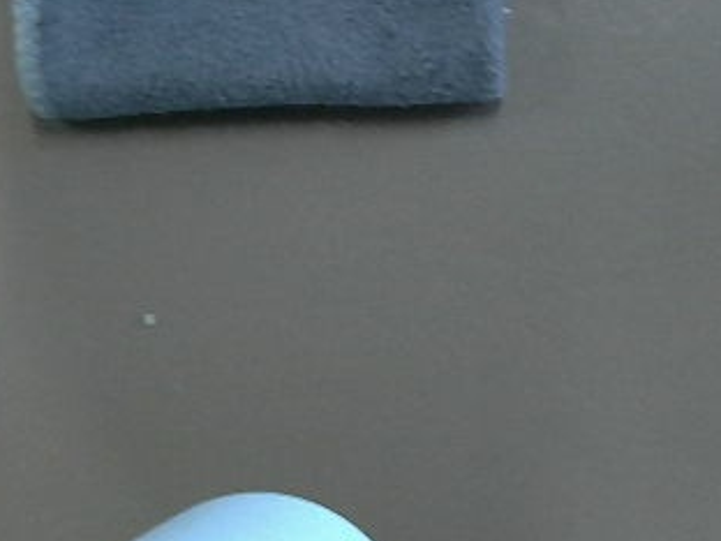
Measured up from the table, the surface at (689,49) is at 0.000 m.
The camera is 0.270 m above the table.
